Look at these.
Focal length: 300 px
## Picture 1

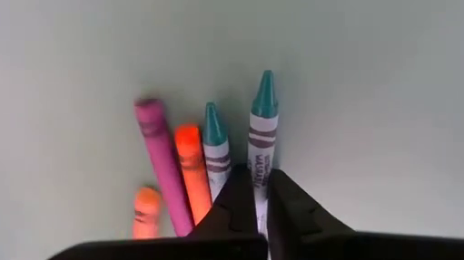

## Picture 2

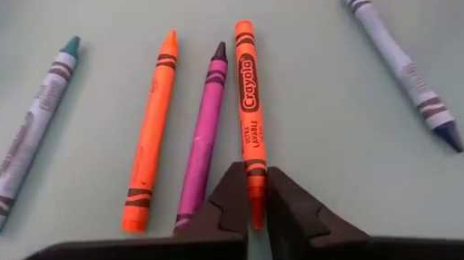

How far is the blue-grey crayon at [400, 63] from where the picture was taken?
11.1 cm
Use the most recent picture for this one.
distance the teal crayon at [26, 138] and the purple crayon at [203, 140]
7.2 cm
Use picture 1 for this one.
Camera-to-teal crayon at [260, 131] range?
8.8 cm
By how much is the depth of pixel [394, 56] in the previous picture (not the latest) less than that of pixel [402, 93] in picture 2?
3.3 cm
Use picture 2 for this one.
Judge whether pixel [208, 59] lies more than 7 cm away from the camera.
yes
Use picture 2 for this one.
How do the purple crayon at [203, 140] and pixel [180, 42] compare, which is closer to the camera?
the purple crayon at [203, 140]
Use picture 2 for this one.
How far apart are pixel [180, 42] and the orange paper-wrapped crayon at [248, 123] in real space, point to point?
5.3 cm
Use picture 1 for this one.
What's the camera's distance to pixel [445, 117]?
9.1 cm
